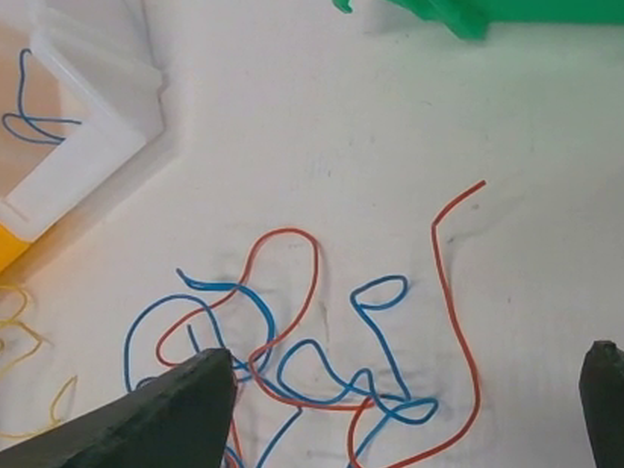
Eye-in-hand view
[INFO] depth at point [547, 12]: 24.1 cm
[INFO] Euclidean distance point [406, 114] to point [71, 49]: 18.9 cm
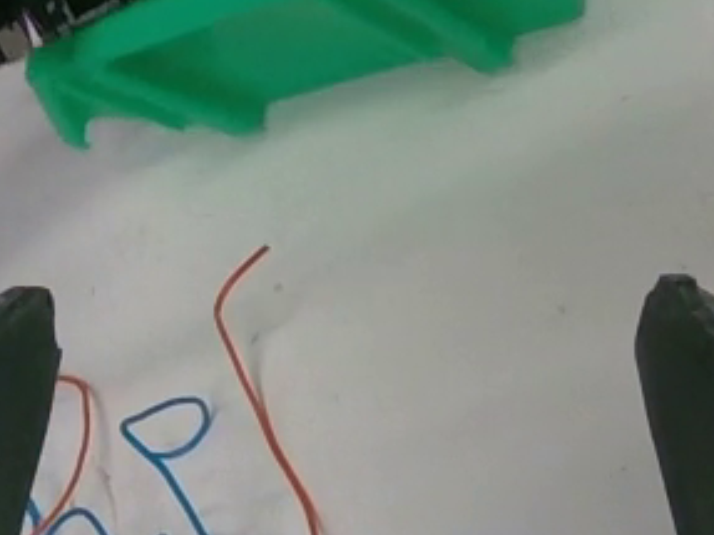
[INFO] depth at point [185, 85]: 31.2 cm
[INFO] Euclidean distance point [466, 225] to point [133, 347]: 12.7 cm
